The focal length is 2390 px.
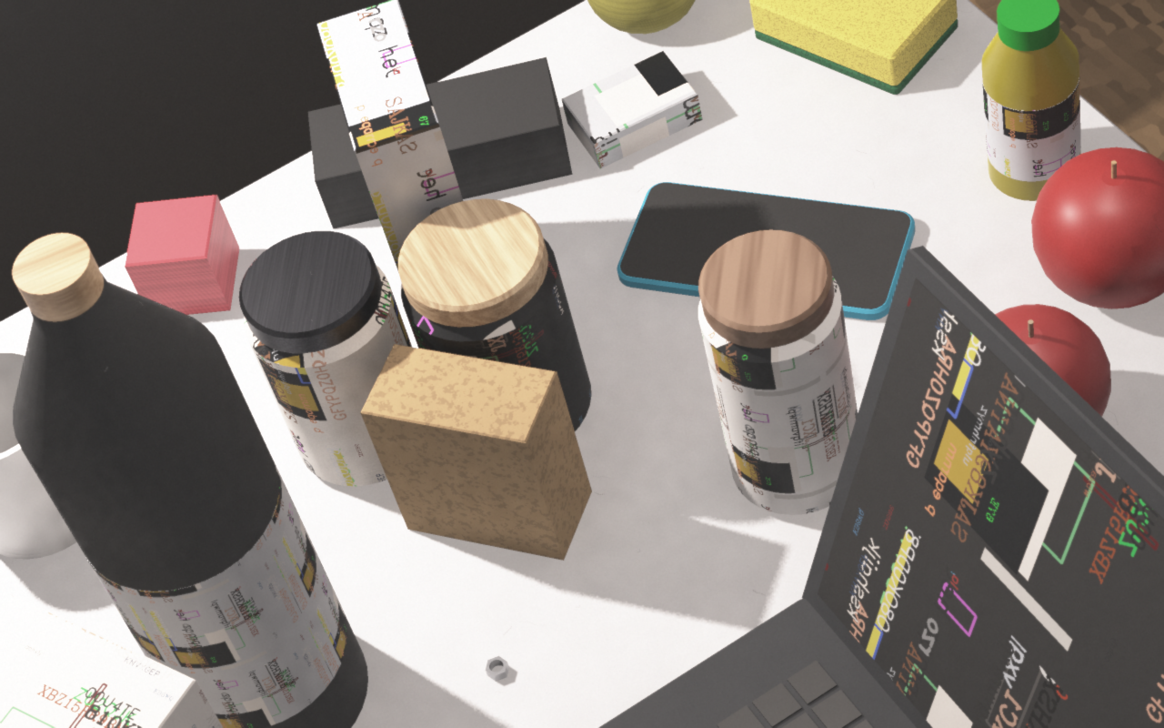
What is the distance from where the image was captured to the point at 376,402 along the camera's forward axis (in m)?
1.101

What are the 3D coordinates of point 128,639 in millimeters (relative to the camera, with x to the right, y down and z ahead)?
(-221, 134, 1162)

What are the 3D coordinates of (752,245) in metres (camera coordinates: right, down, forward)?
(0.076, -0.053, 1.060)

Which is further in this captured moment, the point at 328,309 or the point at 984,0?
the point at 984,0

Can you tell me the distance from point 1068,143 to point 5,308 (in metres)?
0.745

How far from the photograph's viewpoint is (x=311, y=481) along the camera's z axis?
120.3cm

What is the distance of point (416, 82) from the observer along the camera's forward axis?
1126mm

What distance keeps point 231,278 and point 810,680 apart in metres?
0.414

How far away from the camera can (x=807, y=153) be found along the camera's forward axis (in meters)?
1.284

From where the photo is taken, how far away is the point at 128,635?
116.3cm

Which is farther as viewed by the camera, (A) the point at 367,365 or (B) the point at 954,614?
(A) the point at 367,365

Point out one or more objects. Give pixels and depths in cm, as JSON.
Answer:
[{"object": "cube", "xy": [184, 254], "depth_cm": 125.5}, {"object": "jar", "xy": [492, 293], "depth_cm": 109.8}]

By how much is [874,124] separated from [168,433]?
0.510 m

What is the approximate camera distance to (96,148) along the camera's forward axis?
1.552 meters

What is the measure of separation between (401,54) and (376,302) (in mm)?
121

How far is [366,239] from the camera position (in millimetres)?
1301

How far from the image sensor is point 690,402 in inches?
46.94

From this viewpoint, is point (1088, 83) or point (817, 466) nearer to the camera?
point (817, 466)
